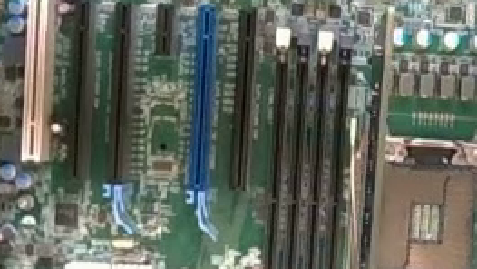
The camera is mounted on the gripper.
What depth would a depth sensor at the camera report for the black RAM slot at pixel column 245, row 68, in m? ~0.353 metres
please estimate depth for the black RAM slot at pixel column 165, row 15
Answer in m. ~0.349 metres
